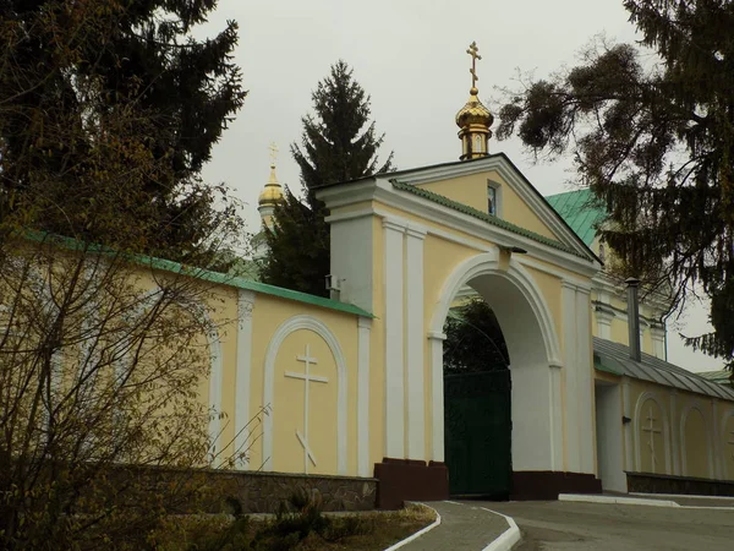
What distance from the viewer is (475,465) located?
21.2 meters

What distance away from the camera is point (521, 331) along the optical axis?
20.5 m

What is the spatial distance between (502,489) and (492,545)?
11212 mm

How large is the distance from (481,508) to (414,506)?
961mm

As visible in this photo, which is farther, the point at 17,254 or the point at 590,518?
the point at 590,518

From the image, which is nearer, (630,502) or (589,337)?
(630,502)

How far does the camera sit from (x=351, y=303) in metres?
16.3

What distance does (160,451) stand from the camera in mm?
7094

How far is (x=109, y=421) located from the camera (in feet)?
22.5

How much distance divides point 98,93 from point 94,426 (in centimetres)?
218

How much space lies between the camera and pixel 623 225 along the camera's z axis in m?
19.2

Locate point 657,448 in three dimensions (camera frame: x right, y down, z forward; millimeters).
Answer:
(6313, 3761, 23125)

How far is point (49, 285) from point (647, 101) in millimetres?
13299

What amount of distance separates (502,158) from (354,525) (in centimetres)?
1074

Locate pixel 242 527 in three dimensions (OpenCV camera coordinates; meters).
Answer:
(-0.93, 1.89, 7.98)

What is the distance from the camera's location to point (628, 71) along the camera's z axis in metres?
18.6

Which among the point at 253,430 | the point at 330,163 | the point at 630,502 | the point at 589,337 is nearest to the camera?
the point at 253,430

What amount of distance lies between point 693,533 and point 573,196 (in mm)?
26296

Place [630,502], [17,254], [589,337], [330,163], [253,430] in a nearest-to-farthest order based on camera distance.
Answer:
[17,254] → [253,430] → [630,502] → [589,337] → [330,163]

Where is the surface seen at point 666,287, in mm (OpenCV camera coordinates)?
(5809, 226, 20672)

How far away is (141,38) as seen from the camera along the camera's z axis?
48.9ft

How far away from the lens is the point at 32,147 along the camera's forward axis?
6.57m

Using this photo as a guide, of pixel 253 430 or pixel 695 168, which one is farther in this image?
pixel 695 168
